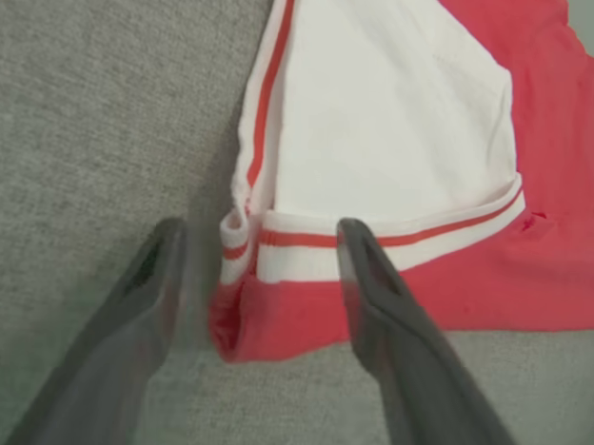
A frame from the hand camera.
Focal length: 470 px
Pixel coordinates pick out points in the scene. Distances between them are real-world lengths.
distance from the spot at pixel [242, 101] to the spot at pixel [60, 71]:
51mm
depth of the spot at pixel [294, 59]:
139mm
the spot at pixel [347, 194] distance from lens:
151mm
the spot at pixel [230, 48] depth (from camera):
130mm
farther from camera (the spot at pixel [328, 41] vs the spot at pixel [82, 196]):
the spot at pixel [328, 41]
